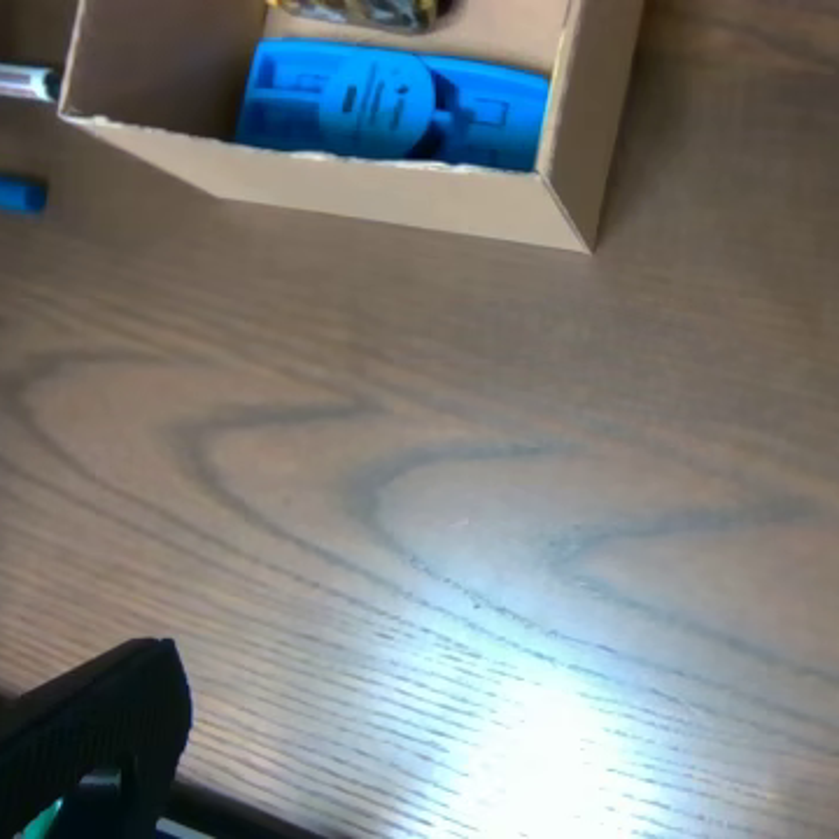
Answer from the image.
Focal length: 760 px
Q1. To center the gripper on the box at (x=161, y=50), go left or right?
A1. Left for the box at (x=161, y=50).

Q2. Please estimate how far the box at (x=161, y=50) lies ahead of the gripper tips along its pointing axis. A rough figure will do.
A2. 28cm ahead.

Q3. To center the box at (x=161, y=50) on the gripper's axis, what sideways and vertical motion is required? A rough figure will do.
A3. The gripper should go 16cm to the left and 8cm up.

